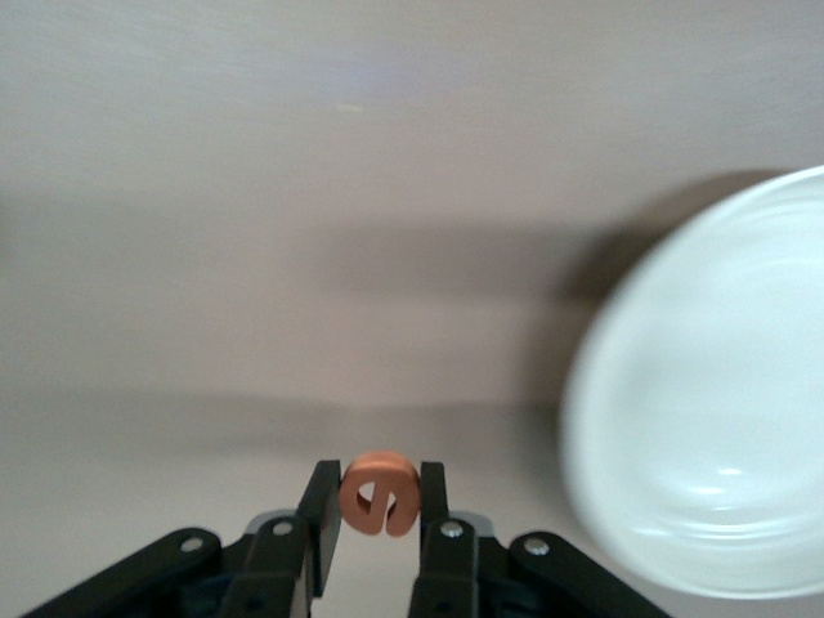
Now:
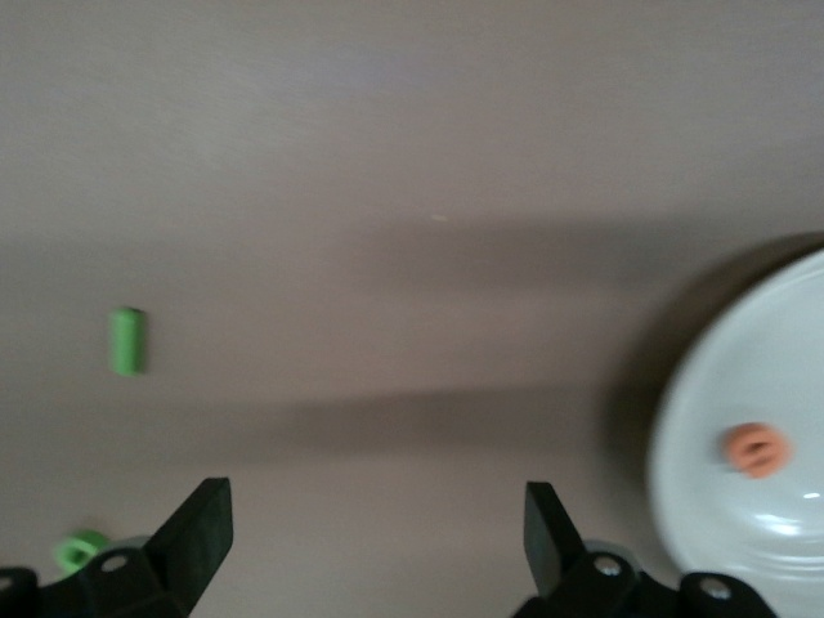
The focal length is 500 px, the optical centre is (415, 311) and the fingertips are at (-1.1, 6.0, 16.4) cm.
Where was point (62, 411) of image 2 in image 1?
out of view
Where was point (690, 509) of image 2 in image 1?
[607, 491]
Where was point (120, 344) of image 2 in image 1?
out of view
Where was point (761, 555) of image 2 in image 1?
[675, 523]
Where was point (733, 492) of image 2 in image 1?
[650, 472]
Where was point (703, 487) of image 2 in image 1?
[621, 471]
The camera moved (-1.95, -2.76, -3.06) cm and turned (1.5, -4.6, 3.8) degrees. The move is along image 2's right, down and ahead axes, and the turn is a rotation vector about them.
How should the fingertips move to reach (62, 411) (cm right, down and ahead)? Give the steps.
Match in image 1: out of view, so can't triangulate
Depth: about 24.7 cm
Right of the camera: about -17.7 cm
Down from the camera: about 5.0 cm
Offset = (right, down, depth) - fingertips = (-17.7, 5.0, 24.7) - (-1.1, 6.0, 16.4) = (-16.6, -1.0, 8.3) cm
Between the fingers? no
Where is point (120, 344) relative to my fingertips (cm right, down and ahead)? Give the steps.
Match in image 1: out of view, so can't triangulate
Depth: about 22.8 cm
Right of the camera = (x - centre x) * depth / focal length = (120 - 415) * 22.8 / 500 = -13.5 cm
Down from the camera = (y - centre y) * depth / focal length = (344 - 311) * 22.8 / 500 = 1.5 cm
Offset = (right, down, depth) - fingertips = (-13.5, 1.5, 22.8) - (-1.1, 6.0, 16.4) = (-12.4, -4.5, 6.4) cm
Between the fingers? no
